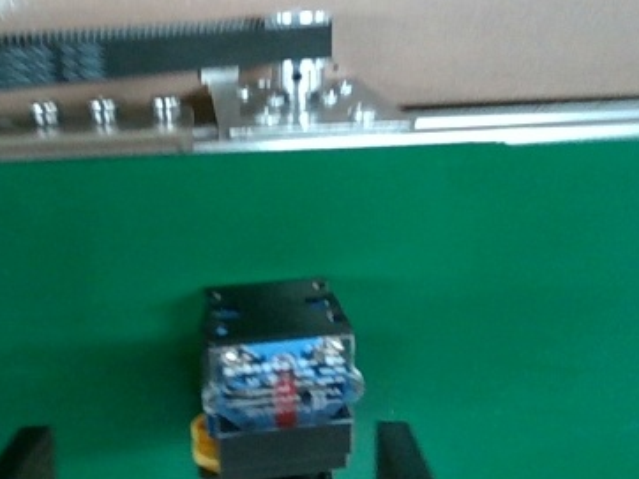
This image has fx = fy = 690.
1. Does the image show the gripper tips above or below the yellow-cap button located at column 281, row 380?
In the image, the gripper tips are below the yellow-cap button located at column 281, row 380.
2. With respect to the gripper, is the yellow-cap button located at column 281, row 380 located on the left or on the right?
Looks like right.
